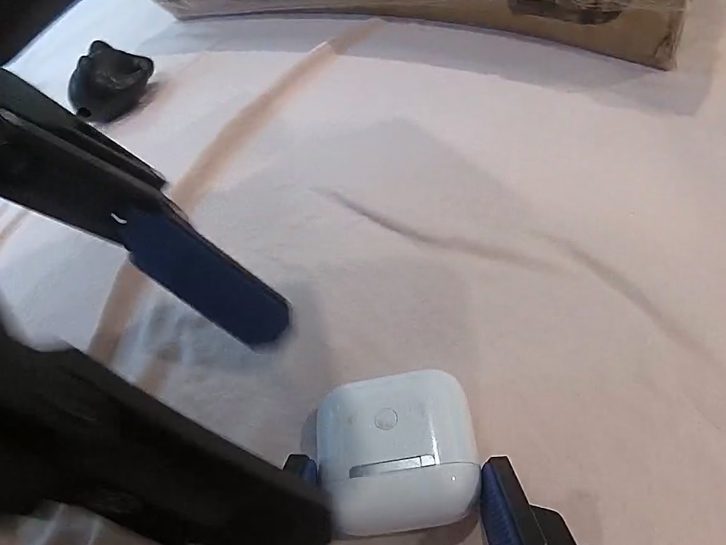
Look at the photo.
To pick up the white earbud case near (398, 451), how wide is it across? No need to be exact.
Close to 4 centimeters.

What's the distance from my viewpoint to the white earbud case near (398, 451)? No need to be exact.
Around 12 centimeters.

